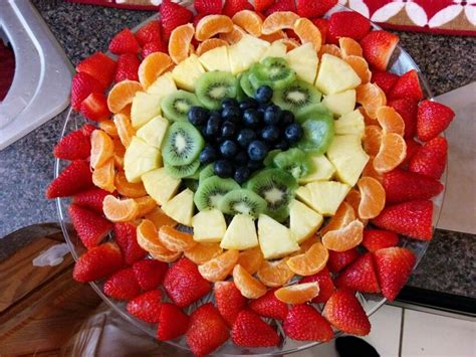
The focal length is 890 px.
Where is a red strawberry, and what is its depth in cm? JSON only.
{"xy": [409, 186], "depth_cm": 72.8}
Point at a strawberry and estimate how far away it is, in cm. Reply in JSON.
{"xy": [408, 219], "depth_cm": 72.1}
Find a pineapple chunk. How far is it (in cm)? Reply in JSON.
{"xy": [347, 157], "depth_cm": 73.7}
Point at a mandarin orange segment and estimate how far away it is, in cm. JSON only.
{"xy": [219, 266], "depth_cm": 71.8}
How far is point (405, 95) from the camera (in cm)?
76.5
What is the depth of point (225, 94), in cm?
77.4
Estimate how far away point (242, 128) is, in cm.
74.9
